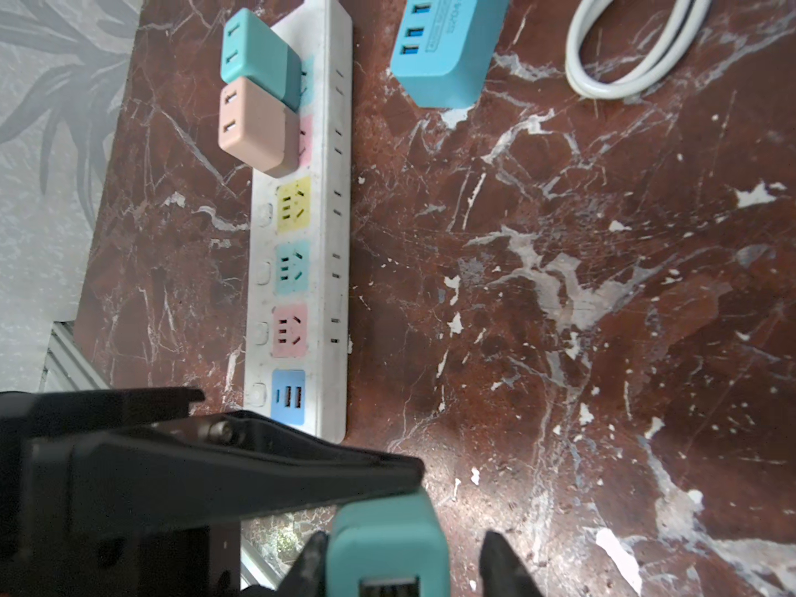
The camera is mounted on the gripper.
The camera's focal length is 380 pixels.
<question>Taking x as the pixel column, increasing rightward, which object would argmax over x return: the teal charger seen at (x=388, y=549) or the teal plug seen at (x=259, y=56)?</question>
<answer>the teal charger</answer>
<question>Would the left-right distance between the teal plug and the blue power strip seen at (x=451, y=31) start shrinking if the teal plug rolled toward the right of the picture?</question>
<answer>yes</answer>
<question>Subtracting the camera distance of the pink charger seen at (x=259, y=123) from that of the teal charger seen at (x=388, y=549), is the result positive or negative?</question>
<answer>negative</answer>
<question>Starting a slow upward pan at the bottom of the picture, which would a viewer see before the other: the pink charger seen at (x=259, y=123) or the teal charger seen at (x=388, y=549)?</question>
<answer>the teal charger</answer>
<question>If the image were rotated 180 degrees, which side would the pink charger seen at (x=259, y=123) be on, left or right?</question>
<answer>right</answer>
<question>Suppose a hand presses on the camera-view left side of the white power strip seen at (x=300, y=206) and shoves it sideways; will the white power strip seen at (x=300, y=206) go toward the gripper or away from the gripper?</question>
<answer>toward the gripper</answer>
